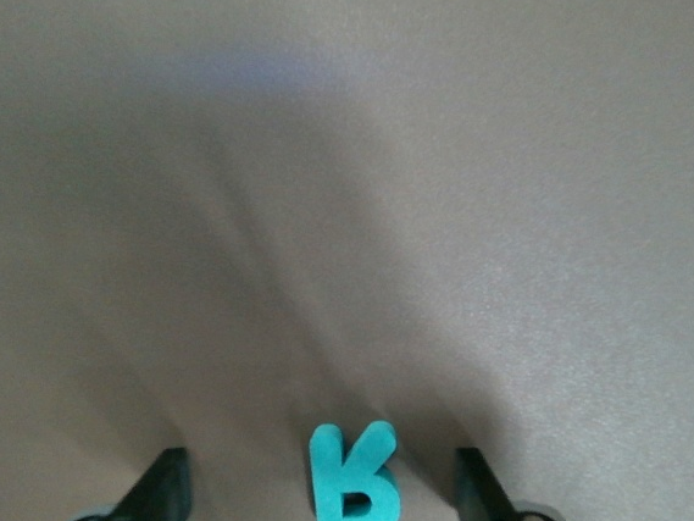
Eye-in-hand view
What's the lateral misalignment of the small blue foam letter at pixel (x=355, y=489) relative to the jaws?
1.1 centimeters right, roughly.
